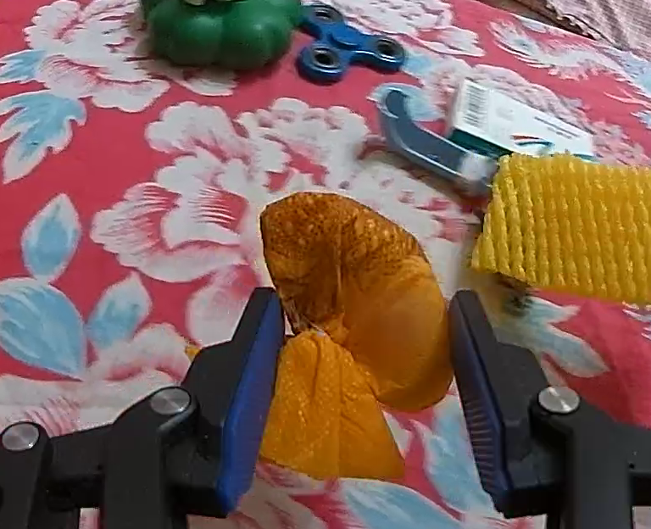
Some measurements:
Depth of the blue fidget spinner located at [348, 48] from the viewer, in centimeters? Digits only.

28.2

Depth of the red floral tablecloth located at [39, 202] from the viewer, in centimeters? Digits only.

19.0

Depth of the orange peel located at [353, 286] from the viewer, in centimeters? Digits only.

11.7

Depth of the green pumpkin toy located at [218, 14] from the viewer, in centimeters? Digits only.

24.0

Depth of pixel [32, 26] from the viewer, in centimeters? Digits only.

24.1

Depth of pixel [8, 58] from the viewer, in centimeters? Digits only.

22.4

I need to know which is nearer the camera, pixel [42, 50] or pixel [319, 50].

pixel [42, 50]

